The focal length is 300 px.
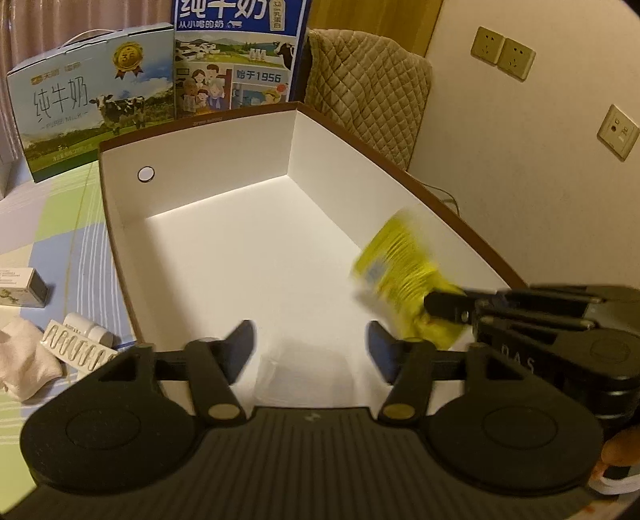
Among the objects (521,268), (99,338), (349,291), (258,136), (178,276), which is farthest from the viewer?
(521,268)

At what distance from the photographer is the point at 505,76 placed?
0.508m

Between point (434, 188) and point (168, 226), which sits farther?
point (434, 188)

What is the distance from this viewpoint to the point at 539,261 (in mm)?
585

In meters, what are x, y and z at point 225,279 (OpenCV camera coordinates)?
(-0.088, 0.024, 0.291)

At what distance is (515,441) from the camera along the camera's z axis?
0.137ft

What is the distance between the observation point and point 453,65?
61.5cm

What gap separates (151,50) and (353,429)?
487 millimetres

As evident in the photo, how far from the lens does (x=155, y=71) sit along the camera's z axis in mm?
341

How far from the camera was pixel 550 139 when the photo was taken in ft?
1.556

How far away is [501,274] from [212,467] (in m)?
0.243

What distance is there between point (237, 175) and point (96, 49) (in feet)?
0.972

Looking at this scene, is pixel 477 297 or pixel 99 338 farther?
pixel 99 338

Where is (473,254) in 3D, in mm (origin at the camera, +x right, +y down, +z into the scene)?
(137, 0, 228)

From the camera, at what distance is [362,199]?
32.0cm

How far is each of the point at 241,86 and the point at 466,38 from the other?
0.598 m

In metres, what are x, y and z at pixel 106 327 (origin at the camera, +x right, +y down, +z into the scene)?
(-0.196, 0.069, 0.228)

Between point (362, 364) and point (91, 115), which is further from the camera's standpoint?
point (91, 115)

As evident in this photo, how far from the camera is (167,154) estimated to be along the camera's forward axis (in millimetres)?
282

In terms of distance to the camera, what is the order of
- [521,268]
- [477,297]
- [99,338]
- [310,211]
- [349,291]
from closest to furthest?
[477,297] < [99,338] < [349,291] < [310,211] < [521,268]

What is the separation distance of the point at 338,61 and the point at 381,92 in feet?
0.514

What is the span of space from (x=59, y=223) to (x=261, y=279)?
293 millimetres

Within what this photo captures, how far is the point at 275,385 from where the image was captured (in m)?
0.229
